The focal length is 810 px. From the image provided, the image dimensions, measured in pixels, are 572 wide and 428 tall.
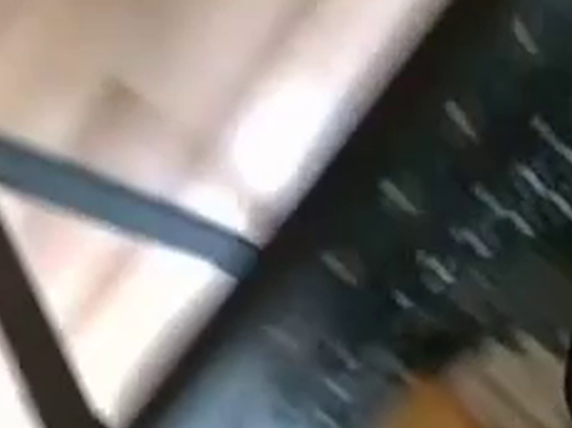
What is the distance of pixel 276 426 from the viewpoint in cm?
15.9

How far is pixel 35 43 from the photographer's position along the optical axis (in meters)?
0.237

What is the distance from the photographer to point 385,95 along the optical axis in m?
0.133

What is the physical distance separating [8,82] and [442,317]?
0.150m

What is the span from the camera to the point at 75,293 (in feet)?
1.000

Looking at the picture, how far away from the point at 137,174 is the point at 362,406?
5.87 inches

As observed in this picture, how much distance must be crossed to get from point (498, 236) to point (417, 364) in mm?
30

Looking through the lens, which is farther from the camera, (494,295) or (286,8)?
(286,8)

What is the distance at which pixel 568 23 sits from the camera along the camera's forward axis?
0.137m

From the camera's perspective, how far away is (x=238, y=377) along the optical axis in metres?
0.144

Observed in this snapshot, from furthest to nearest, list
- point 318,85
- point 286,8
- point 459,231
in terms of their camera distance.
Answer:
point 318,85, point 286,8, point 459,231

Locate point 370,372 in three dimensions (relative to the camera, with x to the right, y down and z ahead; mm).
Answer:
(17, 32, 165)

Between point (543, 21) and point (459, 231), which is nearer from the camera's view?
point (543, 21)

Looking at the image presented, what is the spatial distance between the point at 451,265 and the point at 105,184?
0.512 ft

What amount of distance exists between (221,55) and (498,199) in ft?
0.479

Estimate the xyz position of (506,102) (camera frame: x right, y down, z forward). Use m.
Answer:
(0.037, -0.019, 0.140)

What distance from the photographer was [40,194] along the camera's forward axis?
0.269m

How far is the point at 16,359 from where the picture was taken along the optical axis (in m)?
0.173

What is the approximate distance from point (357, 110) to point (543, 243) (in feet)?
0.209

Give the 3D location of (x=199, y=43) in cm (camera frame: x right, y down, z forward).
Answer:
(-3.0, -5.8, 27.0)

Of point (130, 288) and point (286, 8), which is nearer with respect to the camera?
point (286, 8)

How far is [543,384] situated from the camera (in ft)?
0.496

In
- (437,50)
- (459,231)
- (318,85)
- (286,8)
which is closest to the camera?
(437,50)
